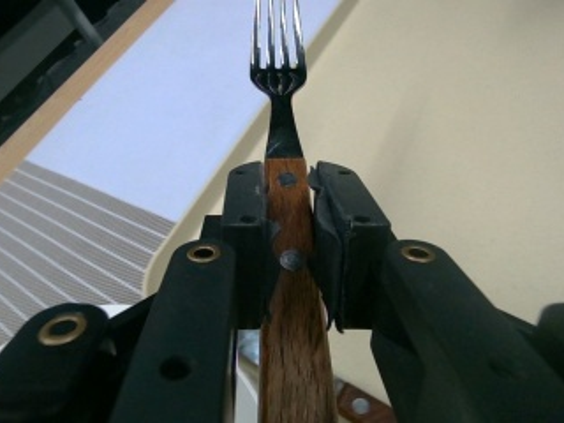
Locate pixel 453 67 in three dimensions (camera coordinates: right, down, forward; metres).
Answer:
(0.114, -0.096, 0.258)

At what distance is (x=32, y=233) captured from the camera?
283mm

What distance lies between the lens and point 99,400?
0.191ft

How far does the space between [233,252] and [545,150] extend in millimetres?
202

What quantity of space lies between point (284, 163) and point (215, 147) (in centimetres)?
16.5

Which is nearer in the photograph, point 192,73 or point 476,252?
point 476,252

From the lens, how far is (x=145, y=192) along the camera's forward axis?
0.275m

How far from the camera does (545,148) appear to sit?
0.681 feet

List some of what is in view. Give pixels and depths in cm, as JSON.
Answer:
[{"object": "fork", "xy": [279, 80], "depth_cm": 15.3}, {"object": "tray", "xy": [510, 133], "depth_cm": 21.9}]

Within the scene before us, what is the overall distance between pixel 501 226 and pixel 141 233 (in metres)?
0.211

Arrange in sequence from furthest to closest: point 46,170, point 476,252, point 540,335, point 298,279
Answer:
point 46,170
point 476,252
point 298,279
point 540,335

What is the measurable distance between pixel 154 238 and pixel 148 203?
0.033 metres

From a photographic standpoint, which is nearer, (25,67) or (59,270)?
(59,270)

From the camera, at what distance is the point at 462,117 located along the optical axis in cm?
23.3

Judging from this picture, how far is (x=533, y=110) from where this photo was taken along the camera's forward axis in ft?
0.732

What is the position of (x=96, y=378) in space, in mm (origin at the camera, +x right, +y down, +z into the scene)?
(-29, 26, 57)

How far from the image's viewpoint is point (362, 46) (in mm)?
297

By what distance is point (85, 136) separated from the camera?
0.338m
